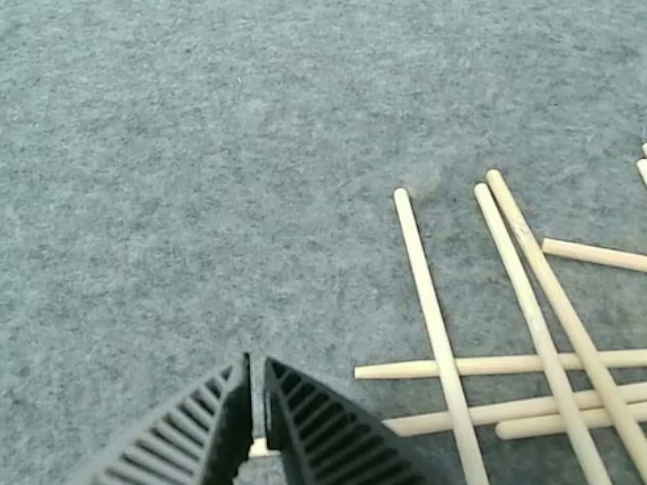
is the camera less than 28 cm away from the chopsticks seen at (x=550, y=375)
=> Yes.
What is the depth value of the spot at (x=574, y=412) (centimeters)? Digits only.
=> 16.6
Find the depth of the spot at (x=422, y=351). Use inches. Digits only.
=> 7.4
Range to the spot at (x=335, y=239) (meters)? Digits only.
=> 0.216
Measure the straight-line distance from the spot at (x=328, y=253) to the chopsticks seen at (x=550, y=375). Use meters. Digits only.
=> 0.083
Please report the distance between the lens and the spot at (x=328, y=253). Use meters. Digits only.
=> 0.212
